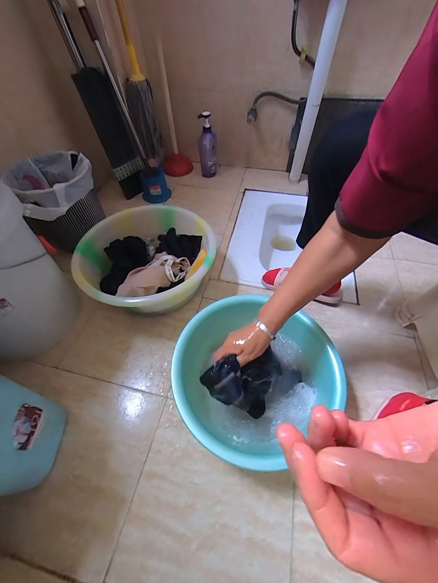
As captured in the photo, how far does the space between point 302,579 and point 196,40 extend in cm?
153.8

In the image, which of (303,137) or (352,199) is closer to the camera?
(352,199)

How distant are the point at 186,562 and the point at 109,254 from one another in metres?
0.720

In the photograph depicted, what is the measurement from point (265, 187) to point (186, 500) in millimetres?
1114

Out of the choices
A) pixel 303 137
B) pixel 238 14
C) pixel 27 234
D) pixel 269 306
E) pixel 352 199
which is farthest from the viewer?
pixel 303 137

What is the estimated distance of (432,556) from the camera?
91 mm

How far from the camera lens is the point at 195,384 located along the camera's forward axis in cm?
53.5

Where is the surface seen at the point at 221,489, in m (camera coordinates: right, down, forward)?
(0.005, 0.386, 0.453)

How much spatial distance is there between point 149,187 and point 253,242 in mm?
486

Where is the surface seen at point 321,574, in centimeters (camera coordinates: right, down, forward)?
(16.9, 47.1, 38.7)

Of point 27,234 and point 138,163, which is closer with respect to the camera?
point 27,234

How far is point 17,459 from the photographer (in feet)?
1.255

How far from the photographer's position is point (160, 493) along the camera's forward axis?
450 millimetres

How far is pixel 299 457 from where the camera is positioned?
0.385ft

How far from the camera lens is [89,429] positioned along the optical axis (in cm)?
51.3

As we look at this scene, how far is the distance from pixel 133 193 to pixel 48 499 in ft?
3.320

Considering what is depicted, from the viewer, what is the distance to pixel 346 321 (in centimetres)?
67.1

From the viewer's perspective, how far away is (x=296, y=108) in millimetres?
927

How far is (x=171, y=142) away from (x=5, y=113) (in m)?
0.577

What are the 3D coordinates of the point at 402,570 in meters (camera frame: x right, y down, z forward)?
(0.075, 0.114, 0.095)

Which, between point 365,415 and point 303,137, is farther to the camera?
point 303,137

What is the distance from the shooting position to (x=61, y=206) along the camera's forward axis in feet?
2.171

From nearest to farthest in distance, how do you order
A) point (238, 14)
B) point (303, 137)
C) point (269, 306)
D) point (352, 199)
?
point (352, 199), point (269, 306), point (238, 14), point (303, 137)
